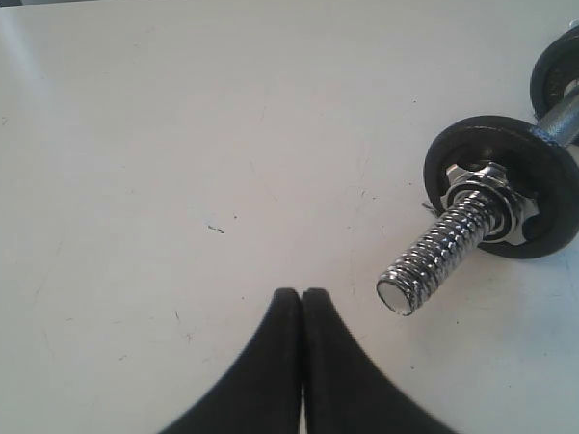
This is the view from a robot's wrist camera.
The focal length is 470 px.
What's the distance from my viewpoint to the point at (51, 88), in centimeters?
About 46.1 centimeters from the camera.
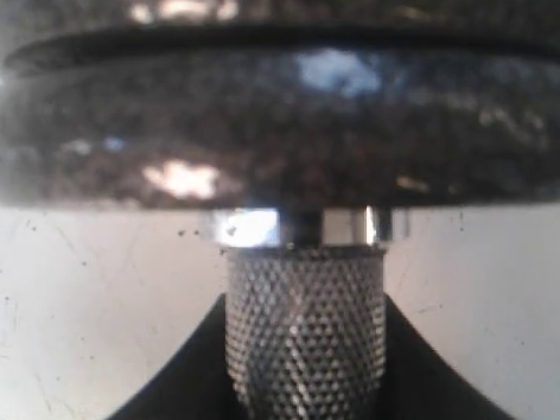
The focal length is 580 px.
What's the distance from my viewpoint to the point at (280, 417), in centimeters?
About 7.8 centimeters from the camera.
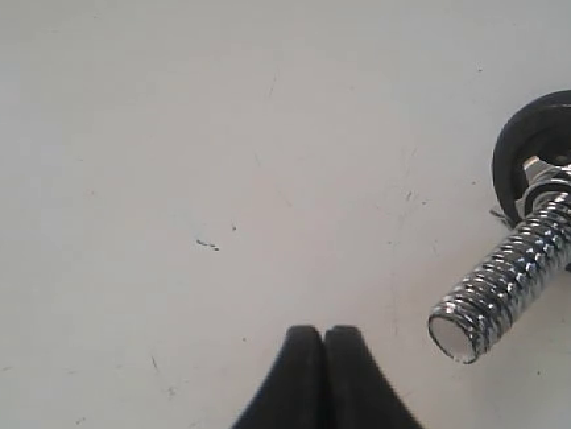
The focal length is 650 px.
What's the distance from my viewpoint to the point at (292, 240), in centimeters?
About 30.8 centimeters from the camera.
